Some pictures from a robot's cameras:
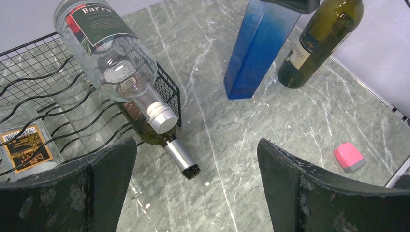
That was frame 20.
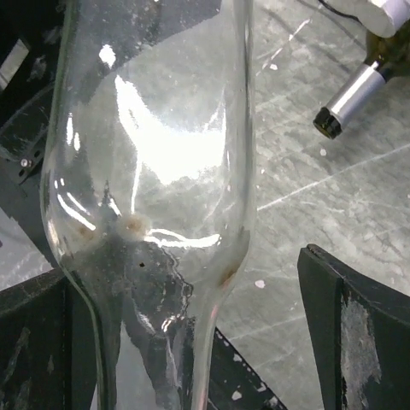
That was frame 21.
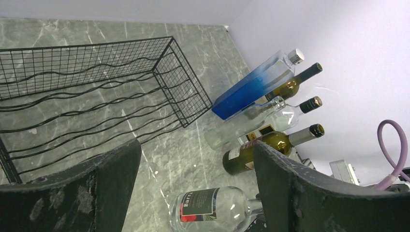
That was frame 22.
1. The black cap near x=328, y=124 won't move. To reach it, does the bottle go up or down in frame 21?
down
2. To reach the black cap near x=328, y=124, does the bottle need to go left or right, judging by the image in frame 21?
left
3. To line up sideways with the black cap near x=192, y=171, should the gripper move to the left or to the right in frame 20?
left
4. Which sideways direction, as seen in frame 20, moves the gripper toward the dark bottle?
left
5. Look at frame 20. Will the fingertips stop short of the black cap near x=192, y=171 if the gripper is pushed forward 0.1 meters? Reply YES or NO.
NO
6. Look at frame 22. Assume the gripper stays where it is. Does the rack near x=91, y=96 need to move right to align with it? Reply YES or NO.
YES
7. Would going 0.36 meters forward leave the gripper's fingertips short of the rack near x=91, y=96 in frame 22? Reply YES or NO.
NO
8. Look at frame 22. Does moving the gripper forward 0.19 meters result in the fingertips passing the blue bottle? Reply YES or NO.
NO
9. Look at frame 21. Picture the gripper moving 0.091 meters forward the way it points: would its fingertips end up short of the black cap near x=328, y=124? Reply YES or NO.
YES
